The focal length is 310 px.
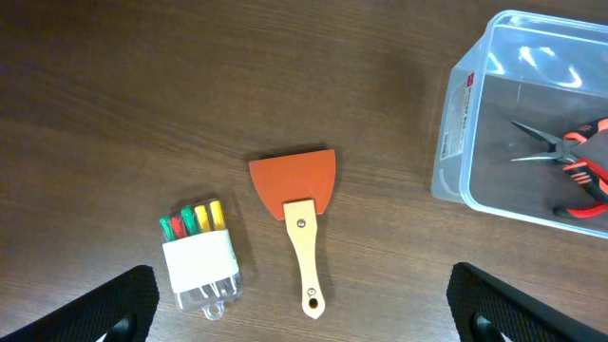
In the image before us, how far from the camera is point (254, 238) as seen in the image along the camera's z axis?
359 mm

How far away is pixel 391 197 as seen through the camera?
0.362 m

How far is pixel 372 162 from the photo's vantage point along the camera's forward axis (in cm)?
36.6

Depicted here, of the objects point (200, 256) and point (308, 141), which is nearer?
point (200, 256)

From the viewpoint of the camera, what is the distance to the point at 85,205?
364 millimetres

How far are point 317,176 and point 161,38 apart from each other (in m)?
0.262

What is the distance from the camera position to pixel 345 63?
1.239 feet

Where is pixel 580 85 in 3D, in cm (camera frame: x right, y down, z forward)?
(32.4, -10.2, 35.9)

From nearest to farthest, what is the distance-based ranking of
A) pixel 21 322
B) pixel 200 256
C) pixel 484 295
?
pixel 484 295
pixel 200 256
pixel 21 322

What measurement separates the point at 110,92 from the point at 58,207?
0.151 m

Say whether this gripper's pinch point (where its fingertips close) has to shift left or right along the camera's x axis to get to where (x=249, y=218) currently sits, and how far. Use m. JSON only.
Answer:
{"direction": "left", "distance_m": 0.064}

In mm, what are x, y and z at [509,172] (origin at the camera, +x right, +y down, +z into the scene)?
(242, 1, 363)

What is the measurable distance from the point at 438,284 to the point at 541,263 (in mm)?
123

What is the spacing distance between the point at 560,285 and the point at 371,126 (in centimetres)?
28.3

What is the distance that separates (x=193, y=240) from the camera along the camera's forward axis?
331mm

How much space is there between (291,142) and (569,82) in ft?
1.095

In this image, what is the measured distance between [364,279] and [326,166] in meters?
0.137

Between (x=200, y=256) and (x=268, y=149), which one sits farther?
(x=268, y=149)

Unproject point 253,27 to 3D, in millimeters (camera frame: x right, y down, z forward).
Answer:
(-65, -180, 383)

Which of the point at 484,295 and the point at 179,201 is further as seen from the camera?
the point at 179,201

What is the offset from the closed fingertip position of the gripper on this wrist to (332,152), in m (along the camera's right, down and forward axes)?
(0.031, -0.056, 0.257)

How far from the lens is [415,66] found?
1.236ft

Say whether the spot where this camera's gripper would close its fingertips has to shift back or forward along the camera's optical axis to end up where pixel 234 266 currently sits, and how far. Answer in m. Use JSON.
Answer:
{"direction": "forward", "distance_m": 0.243}

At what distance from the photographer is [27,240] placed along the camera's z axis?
0.361m

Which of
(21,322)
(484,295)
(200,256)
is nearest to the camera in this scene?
(484,295)

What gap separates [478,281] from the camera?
0.264 ft

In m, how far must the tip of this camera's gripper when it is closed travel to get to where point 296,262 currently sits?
0.270
